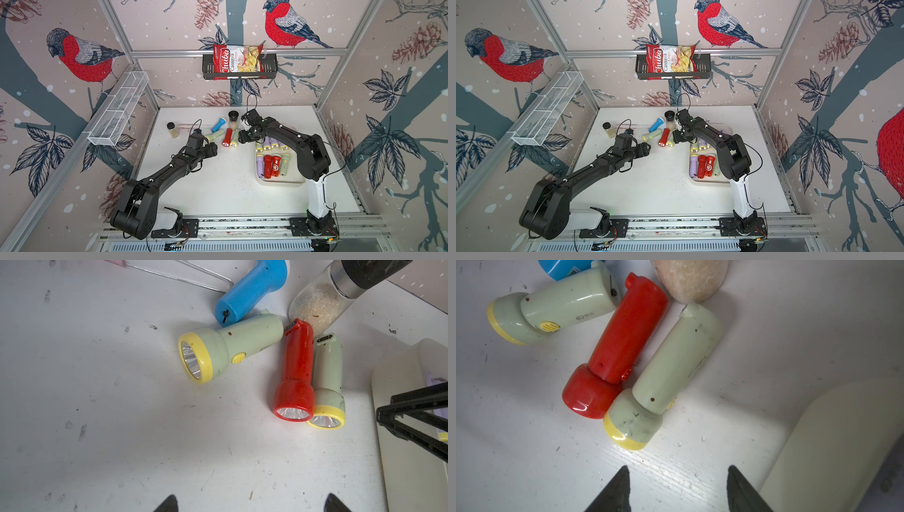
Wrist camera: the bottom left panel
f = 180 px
Prompt: sideways offset the red flashlight at pixel x=295, y=374 vs gripper
Response: Right 5.1 centimeters

Prompt: Along the approach axis only, how far from the fingertips to the red flashlight at pixel x=295, y=374?
Response: ~13.1 centimeters

Prompt: As seen by the hand camera, should the hand move up or down to line up on the red flashlight at pixel x=295, y=374?
Response: Up

